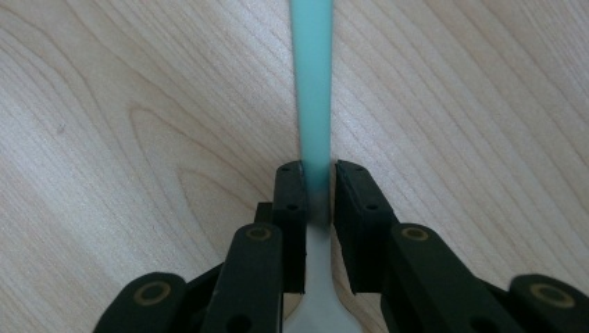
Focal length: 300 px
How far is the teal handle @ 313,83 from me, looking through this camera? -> Roughly 9.0 centimetres.
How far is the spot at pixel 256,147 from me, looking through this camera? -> Roughly 11.1 centimetres.
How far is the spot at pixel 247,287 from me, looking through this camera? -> Roughly 5.3 centimetres.
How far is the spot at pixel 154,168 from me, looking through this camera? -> Roughly 11.1 centimetres.
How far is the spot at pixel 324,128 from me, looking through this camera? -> Roughly 9.8 centimetres.
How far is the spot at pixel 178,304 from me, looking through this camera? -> Roughly 5.3 centimetres.
